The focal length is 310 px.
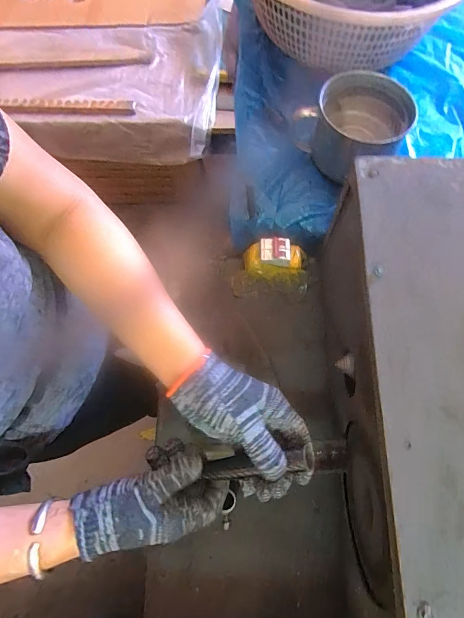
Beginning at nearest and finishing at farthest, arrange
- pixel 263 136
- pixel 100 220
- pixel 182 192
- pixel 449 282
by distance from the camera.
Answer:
1. pixel 449 282
2. pixel 100 220
3. pixel 263 136
4. pixel 182 192

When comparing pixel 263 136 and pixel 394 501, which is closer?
pixel 394 501

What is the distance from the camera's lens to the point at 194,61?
116.3 cm

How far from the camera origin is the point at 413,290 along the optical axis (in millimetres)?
272

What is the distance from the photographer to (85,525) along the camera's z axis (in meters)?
0.281

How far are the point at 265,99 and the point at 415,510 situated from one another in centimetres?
65.0

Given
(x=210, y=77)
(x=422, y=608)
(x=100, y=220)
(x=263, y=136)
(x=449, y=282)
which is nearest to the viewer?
(x=422, y=608)

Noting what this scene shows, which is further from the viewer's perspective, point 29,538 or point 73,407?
point 73,407

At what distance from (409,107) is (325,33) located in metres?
0.184

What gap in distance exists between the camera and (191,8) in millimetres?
1246

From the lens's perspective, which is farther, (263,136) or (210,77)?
(210,77)

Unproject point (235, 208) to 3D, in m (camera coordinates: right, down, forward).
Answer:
(0.016, -0.151, 0.500)

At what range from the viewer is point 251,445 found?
0.270m

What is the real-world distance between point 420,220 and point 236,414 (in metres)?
0.259

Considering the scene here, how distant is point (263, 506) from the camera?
0.441 metres

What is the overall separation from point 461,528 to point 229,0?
1543mm

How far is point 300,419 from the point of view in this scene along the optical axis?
11.48 inches

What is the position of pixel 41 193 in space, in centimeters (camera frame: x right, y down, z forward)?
(-14.7, -9.0, 28.8)

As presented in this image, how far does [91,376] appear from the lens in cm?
42.9

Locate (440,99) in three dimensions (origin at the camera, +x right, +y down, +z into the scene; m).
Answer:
(0.388, -0.377, 0.534)

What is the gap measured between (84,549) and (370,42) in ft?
2.444

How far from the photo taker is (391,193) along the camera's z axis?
30.8cm

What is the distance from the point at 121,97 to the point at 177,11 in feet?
1.496
